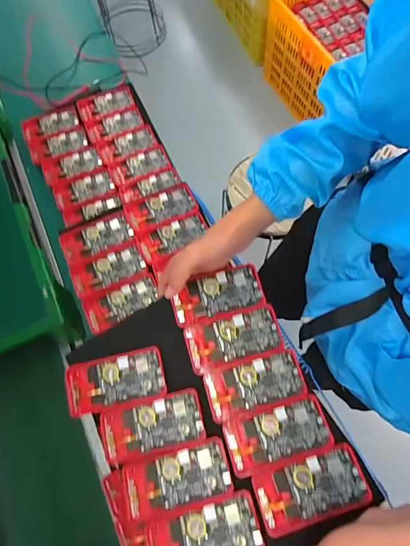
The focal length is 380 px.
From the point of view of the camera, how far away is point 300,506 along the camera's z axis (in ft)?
1.345

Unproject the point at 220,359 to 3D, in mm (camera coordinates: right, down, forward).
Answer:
(21, 114, 492)

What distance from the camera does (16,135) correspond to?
0.859 m

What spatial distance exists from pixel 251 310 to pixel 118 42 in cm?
195.8

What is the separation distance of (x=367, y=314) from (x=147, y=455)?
1.011ft

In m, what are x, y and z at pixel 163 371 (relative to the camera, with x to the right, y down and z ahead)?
(-0.052, 0.128, 0.486)

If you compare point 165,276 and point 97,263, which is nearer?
point 165,276

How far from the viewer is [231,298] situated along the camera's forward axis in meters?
0.512

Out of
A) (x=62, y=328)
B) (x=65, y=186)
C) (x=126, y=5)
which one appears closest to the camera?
(x=62, y=328)

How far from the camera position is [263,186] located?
17.18 inches

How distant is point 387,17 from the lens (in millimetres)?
327

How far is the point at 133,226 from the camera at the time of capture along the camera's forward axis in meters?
0.670

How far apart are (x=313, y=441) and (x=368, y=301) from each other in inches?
7.06

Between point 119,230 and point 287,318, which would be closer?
point 119,230

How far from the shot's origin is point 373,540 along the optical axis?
33.8 centimetres

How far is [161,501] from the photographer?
43.0cm

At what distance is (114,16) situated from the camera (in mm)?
1850

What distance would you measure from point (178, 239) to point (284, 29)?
51.14 inches

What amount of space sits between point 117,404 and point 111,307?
18.5 centimetres

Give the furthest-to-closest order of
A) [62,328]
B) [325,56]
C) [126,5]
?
[126,5] → [325,56] → [62,328]

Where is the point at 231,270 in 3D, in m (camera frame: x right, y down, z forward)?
(0.038, -0.001, 0.520)

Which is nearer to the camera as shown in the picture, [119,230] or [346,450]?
[346,450]

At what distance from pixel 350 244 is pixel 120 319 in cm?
36.4
